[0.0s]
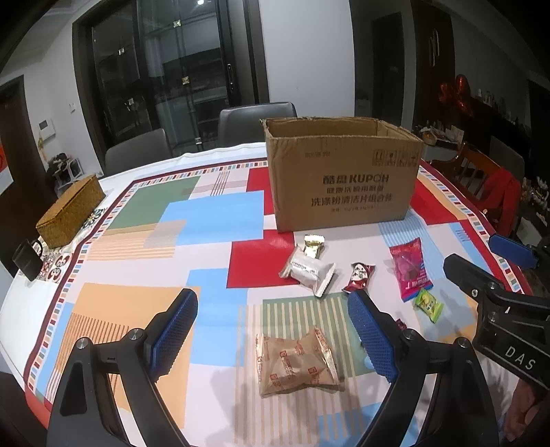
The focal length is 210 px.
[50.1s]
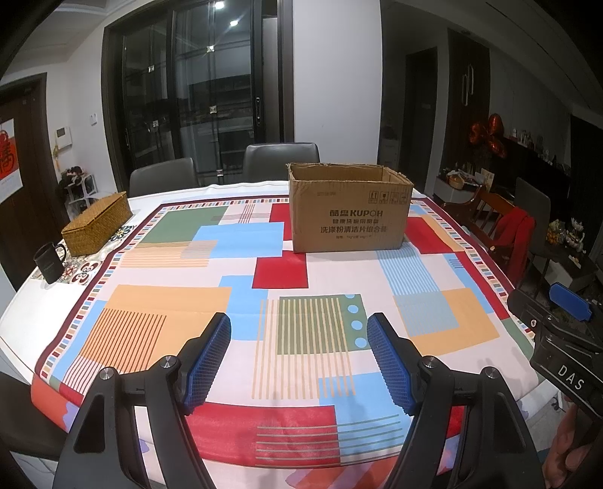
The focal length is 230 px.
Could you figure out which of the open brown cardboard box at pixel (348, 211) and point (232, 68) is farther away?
Point (232, 68)
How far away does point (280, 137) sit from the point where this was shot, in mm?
1464 mm
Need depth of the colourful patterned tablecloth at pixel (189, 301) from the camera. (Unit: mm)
361 mm
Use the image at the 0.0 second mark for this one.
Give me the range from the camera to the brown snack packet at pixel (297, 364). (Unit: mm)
160 mm
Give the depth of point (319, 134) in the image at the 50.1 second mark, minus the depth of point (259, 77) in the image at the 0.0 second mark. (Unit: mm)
304 mm
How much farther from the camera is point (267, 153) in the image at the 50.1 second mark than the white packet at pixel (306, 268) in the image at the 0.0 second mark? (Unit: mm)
803 mm
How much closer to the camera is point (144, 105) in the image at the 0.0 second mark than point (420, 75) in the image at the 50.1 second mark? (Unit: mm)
907 mm
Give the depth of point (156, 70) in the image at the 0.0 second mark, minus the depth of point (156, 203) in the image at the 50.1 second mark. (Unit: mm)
295 mm
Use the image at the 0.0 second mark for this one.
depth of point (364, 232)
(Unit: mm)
321 mm
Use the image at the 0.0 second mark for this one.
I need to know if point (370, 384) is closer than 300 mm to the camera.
Yes
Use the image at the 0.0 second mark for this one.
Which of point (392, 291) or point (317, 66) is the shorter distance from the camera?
Point (392, 291)
